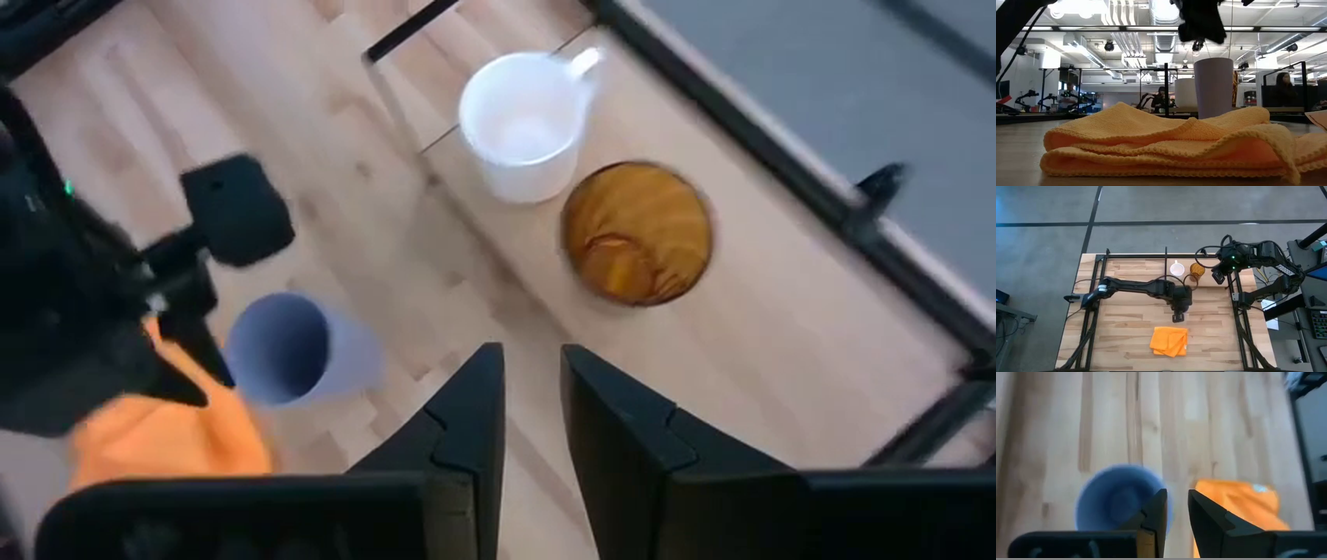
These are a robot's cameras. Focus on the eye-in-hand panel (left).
The shelf at (732, 327) is at a depth of 38.6 cm.
The camera sees the surface at (630, 336) at a depth of 39.2 cm.
In the real scene, the shelf at (732, 327) and the surface at (430, 97) are separated by 35.3 cm, point to point.
